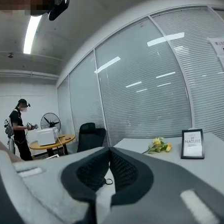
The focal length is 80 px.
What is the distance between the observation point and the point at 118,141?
107.5 centimetres

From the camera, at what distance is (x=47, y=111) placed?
2.25m

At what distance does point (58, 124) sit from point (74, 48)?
2420 mm

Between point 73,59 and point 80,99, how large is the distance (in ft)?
4.01

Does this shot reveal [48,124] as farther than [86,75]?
Yes

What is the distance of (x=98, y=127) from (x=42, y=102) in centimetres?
256.7

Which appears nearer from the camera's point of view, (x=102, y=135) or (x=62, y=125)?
(x=102, y=135)

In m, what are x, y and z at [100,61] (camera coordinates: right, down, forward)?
(-0.187, -0.864, 1.150)

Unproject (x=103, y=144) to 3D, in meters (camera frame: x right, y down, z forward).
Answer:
(-0.145, 0.552, 1.240)

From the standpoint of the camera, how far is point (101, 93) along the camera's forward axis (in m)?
1.19

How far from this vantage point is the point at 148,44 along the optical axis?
69.8 cm

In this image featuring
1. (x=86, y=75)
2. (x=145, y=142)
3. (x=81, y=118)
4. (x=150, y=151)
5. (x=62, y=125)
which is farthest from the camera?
(x=62, y=125)

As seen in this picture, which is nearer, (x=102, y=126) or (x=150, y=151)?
(x=150, y=151)

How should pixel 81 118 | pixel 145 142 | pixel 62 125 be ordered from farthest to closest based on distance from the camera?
pixel 62 125 > pixel 81 118 > pixel 145 142

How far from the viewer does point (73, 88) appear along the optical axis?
1713 mm

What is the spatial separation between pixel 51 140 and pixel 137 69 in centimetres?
167.8

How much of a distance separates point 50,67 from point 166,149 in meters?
4.22

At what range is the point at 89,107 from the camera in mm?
1374

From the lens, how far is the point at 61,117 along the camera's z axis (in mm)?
2346

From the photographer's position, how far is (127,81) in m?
0.92

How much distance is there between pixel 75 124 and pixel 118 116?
1.26 metres

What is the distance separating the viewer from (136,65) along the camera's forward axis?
829mm

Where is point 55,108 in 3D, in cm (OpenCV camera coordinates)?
(-212.8, -12.4, 247.1)
